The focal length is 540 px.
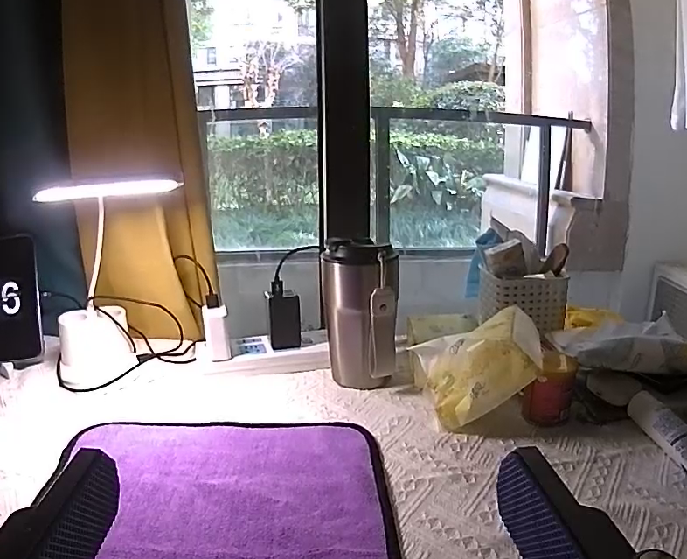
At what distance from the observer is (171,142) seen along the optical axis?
63.2cm

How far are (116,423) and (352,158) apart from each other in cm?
49.5

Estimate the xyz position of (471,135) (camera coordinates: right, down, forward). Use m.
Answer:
(0.595, -0.666, 2.383)

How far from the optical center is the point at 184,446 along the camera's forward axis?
1.603 feet

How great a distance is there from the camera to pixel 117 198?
62.8cm

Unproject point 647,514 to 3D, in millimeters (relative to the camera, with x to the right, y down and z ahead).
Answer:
(251, 187, 357)

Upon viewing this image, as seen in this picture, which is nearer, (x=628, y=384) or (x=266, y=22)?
(x=628, y=384)

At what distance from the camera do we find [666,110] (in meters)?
2.098

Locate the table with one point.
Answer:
(488, 516)

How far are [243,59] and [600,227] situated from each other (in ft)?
6.474

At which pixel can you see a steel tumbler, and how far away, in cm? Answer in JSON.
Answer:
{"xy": [357, 311], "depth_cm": 59.5}

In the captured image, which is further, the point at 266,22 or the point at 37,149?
the point at 266,22

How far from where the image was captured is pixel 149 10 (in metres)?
0.567

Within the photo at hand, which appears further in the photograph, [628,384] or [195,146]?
[195,146]

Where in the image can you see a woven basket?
(521, 296)

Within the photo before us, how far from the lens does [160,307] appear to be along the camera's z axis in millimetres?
689

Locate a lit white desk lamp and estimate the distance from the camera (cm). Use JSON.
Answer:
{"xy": [91, 354], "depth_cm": 63.1}

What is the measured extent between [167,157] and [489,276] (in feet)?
1.419

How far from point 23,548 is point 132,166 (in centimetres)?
63.3

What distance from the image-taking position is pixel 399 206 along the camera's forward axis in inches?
97.80

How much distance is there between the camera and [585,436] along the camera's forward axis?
48.9 centimetres
